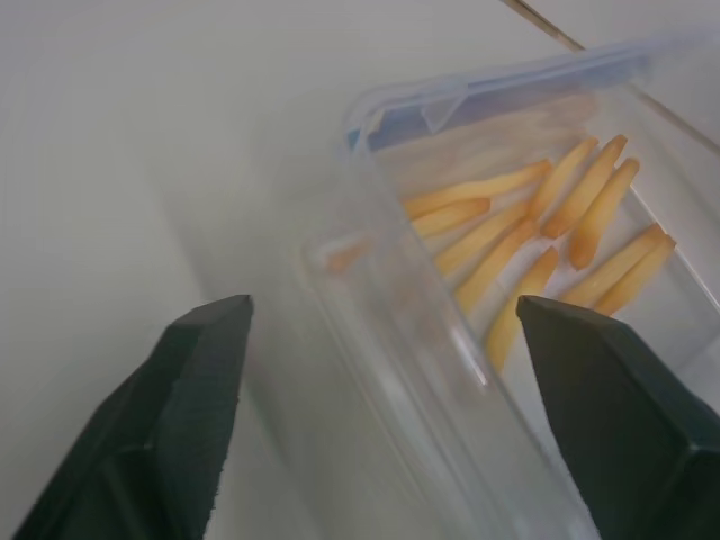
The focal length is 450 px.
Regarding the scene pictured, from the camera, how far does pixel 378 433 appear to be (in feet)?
0.423

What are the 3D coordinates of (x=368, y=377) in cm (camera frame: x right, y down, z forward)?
(0.3, 3.2, 13.5)

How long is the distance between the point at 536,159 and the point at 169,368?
0.582 ft

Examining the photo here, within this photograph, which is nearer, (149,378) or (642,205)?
(149,378)

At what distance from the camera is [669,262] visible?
191 millimetres

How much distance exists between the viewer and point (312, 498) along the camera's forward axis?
11.5cm

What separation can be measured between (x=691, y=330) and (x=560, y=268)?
63 millimetres

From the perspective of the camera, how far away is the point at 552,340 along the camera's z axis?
0.089m

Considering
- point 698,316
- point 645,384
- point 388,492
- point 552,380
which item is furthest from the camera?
point 698,316

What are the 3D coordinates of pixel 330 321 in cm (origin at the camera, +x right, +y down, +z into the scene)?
(-0.9, 1.6, 14.0)

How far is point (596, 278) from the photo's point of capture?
0.175 meters

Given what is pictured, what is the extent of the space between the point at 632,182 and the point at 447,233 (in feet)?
0.341

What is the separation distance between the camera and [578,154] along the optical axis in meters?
0.198

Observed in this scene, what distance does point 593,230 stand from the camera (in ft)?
0.595

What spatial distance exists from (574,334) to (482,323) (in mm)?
74

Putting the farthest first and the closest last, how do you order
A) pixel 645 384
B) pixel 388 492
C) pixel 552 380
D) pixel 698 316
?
pixel 698 316
pixel 388 492
pixel 552 380
pixel 645 384

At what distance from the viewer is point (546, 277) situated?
0.550 ft

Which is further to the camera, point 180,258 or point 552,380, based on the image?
point 180,258

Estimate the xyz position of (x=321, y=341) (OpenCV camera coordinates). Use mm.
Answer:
(-12, 21, 136)

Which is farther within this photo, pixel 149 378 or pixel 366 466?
pixel 366 466

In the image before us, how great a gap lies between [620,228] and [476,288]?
0.082 m

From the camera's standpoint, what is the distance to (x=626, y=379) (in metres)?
0.066

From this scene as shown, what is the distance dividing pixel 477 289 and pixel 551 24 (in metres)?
0.167
